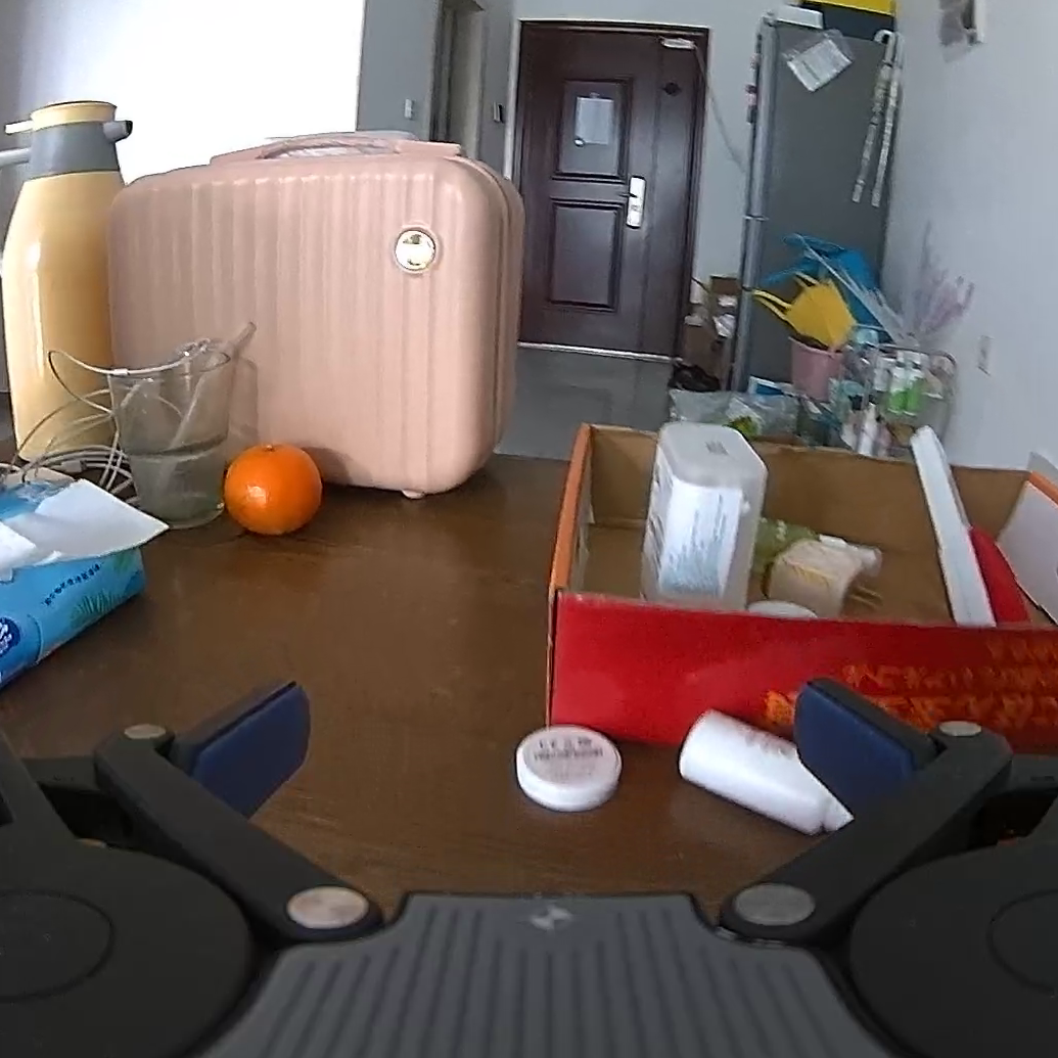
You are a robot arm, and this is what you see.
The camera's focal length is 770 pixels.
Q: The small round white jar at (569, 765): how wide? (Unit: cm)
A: 4.1
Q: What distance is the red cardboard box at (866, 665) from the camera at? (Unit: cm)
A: 28.4
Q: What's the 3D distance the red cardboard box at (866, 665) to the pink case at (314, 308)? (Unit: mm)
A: 399
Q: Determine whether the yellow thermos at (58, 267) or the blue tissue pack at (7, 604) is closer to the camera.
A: blue tissue pack
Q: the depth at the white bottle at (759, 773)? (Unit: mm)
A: 265
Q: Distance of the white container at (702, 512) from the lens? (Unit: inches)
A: 12.7
